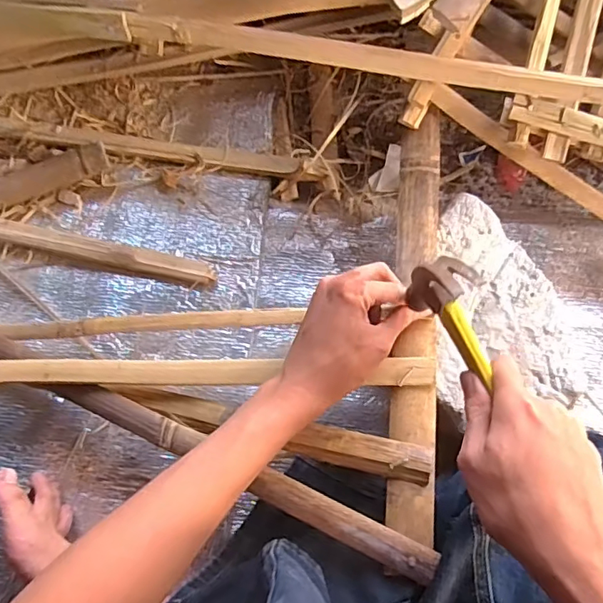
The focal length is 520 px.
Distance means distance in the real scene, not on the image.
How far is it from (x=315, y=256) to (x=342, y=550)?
0.992ft

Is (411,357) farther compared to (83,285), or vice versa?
(83,285)

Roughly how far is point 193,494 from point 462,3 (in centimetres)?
42.1

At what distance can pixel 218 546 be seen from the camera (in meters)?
0.482

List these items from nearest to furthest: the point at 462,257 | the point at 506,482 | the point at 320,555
the point at 506,482, the point at 320,555, the point at 462,257

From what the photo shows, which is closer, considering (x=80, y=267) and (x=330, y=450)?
(x=330, y=450)

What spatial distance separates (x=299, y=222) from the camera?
1.951ft

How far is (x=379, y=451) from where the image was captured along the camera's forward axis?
1.360 feet

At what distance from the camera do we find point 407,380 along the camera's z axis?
43.0cm

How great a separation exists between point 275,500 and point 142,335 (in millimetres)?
233

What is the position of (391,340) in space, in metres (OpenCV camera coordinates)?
(0.074, 0.033, 0.415)

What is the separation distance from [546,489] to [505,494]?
22 millimetres

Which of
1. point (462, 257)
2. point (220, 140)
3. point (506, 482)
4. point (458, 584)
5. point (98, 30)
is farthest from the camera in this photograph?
point (220, 140)

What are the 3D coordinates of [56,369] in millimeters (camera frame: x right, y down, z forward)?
(-224, 64, 480)

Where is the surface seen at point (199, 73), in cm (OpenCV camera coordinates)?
(-12.4, -27.9, 67.0)

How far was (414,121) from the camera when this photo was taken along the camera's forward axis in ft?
1.683

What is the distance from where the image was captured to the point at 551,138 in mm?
483

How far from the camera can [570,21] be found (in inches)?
19.70

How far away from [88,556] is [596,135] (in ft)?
1.741

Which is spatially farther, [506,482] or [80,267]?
[80,267]

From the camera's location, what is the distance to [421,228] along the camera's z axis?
1.580 feet

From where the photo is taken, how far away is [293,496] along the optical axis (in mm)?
414

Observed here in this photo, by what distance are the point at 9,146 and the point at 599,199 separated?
653 mm
